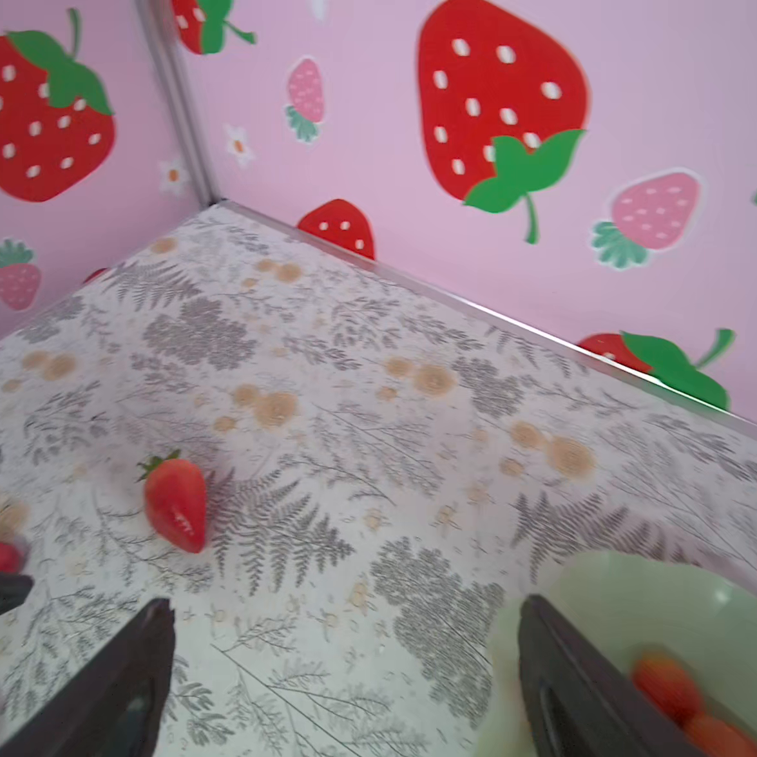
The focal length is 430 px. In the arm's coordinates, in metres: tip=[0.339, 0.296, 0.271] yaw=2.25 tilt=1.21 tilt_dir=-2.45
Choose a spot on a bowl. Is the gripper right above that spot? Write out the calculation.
Bowl: at (739, 629)
Where the gripper would land: (362, 743)
Gap right in the picture ~ 0.235 m
Gap up in the picture ~ 0.043 m
Picture right, in the arm's axes = (cos(yaw), sin(yaw)) = (cos(2.25), sin(2.25)) = (-0.628, 0.778)
Picture up, in the arm's axes = (-sin(yaw), cos(yaw)) = (-0.778, -0.628)
Move = gap right * picture right + gap up * picture up = 0.235 * (-0.628, 0.778) + 0.043 * (-0.778, -0.628) = (-0.181, 0.156) m
Goal = tip + move = (0.339, 0.296) + (-0.181, 0.156) = (0.158, 0.452) m
Length of the move = sqrt((-0.181)**2 + 0.156**2) = 0.239 m
Lined up (within 0.02 m)? 0.239 >= 0.02, so no
